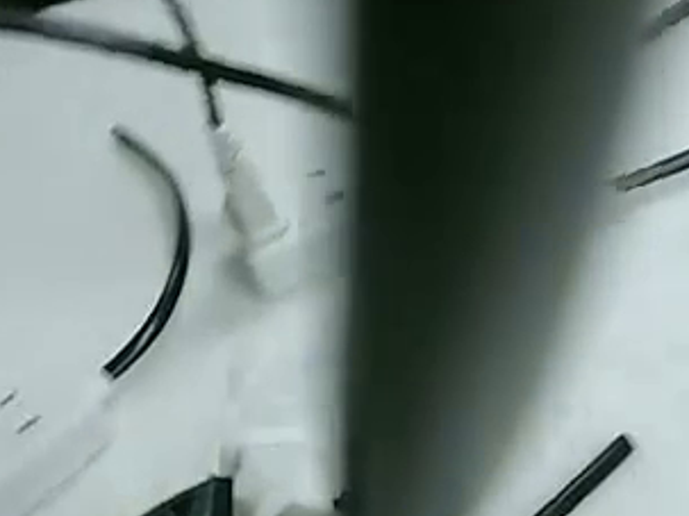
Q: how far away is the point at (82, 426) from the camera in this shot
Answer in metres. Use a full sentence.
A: The distance between the lens and the point at (82, 426) is 0.285 metres.
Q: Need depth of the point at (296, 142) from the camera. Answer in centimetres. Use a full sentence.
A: The point at (296, 142) appears at a camera distance of 33.9 centimetres.
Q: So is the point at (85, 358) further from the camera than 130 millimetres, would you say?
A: Yes
